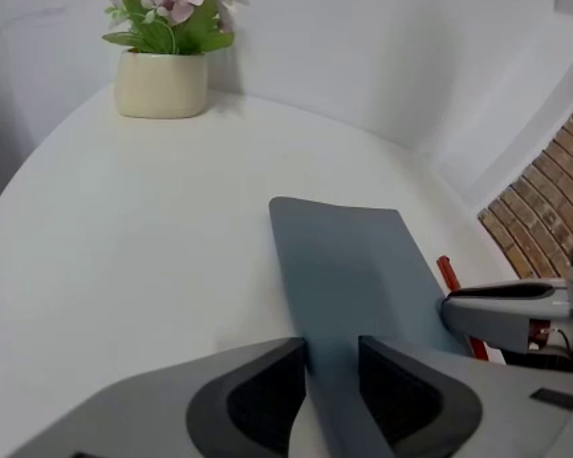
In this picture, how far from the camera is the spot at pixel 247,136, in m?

0.255

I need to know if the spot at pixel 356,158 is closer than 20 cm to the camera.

Nope

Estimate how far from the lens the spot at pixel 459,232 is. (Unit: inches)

10.9

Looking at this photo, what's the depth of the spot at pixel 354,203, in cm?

22.5

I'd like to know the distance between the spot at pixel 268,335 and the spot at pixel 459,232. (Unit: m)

0.366

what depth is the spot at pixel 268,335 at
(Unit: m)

0.113

